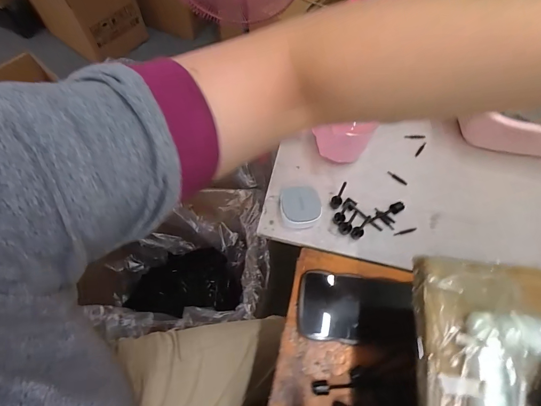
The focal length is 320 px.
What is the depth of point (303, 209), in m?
0.418
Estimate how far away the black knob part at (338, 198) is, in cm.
43.7
